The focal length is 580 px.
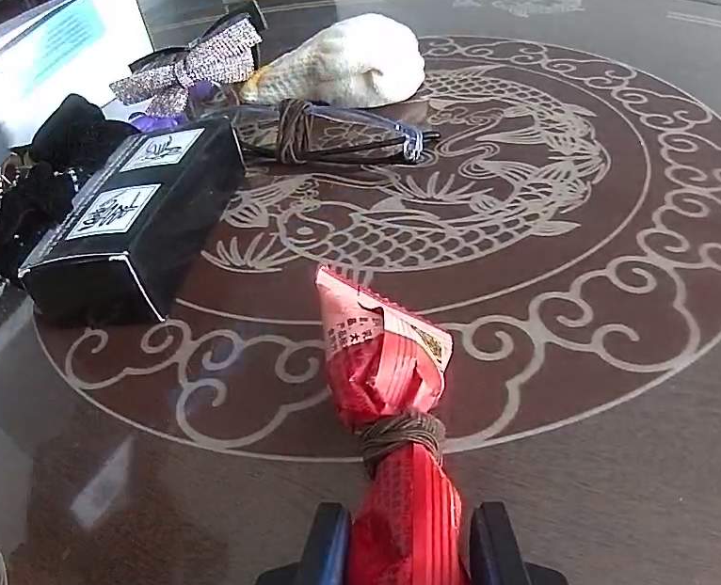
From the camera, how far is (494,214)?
0.215 m

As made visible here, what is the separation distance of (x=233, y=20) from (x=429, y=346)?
0.244m

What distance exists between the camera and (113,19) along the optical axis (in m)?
0.420

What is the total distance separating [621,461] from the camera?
0.428 ft

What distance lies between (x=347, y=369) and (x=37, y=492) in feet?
0.383

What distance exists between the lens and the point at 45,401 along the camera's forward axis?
0.191 m

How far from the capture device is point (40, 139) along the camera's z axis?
31.9cm

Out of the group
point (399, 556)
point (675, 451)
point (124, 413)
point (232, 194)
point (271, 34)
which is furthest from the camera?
point (271, 34)

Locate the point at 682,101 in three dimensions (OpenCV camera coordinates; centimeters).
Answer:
(17.2, -11.1, 27.0)

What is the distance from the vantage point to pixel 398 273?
200mm

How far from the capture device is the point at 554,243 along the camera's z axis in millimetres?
197

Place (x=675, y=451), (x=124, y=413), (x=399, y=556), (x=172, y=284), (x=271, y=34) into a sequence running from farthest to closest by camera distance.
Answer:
(x=271, y=34), (x=172, y=284), (x=124, y=413), (x=675, y=451), (x=399, y=556)

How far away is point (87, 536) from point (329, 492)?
0.075 m

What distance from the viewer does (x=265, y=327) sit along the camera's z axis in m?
0.193

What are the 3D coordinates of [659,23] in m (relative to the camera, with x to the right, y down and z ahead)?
(0.226, -0.220, 0.376)

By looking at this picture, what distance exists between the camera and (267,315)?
198 mm

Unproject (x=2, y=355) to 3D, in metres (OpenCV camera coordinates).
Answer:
(-0.158, 0.022, 0.219)

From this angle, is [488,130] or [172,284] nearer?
[172,284]

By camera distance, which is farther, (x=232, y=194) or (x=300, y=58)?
(x=300, y=58)

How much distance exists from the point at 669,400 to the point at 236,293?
0.492 feet

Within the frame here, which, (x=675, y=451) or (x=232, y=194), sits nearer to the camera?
(x=675, y=451)

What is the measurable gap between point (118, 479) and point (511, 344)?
12.5 centimetres

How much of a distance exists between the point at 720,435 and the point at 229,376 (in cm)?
14.7
